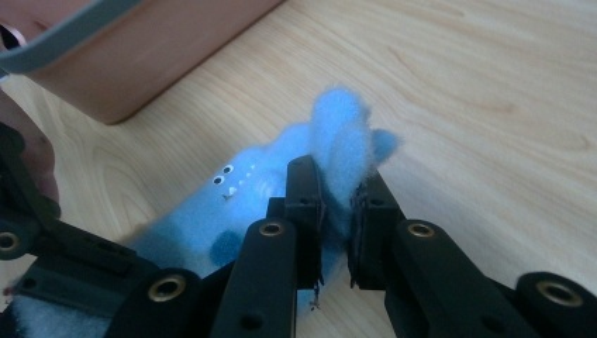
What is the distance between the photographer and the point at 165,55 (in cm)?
25.4

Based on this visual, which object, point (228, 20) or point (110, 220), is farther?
point (228, 20)

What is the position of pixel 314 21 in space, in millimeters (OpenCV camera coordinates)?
(15, -131, 273)

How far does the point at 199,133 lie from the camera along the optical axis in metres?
0.24

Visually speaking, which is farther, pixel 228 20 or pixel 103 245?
pixel 228 20

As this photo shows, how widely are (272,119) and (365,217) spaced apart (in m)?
0.17

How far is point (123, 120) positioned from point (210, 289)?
0.863 ft

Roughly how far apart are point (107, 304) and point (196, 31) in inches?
9.44

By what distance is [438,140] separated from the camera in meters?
0.19

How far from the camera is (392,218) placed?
0.245 feet

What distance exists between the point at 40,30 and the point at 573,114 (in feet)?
1.53

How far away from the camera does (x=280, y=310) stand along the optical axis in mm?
49

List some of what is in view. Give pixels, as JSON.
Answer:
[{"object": "glove", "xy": [282, 175]}]

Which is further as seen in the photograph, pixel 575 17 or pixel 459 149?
pixel 575 17

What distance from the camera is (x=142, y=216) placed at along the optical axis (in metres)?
0.22

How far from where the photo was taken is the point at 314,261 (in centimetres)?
7.7

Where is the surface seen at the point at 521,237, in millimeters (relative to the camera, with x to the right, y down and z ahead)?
(114, 35, 155)

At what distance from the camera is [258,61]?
0.875 feet
